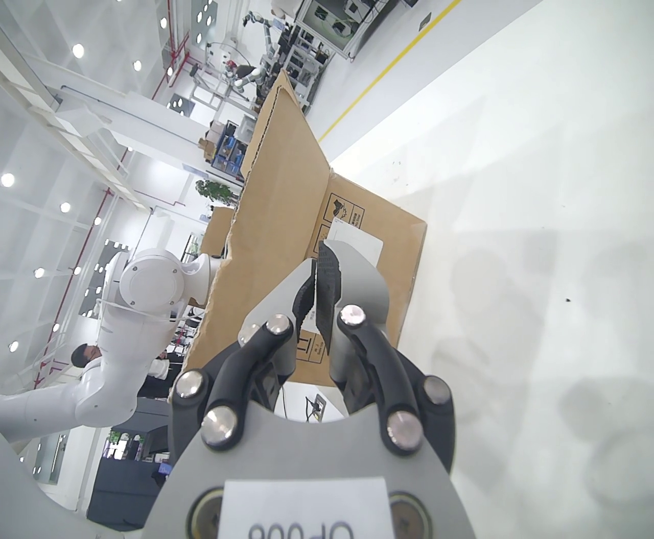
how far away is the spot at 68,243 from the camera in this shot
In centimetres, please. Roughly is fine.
Approximately 651 cm.
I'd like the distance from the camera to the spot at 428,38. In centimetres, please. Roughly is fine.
Looks like 168 cm.
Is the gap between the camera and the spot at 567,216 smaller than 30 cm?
yes
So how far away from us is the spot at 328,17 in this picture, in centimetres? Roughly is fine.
That's 291 cm.
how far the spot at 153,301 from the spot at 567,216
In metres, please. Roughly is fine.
approx 0.45 m
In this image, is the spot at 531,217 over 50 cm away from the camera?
no
